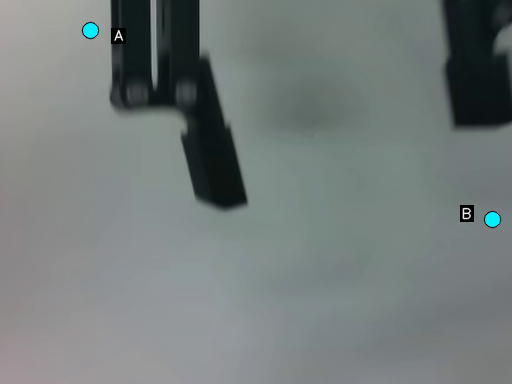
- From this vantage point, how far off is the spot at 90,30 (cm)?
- About 25.6cm.
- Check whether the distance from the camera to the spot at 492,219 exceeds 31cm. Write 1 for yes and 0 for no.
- 0
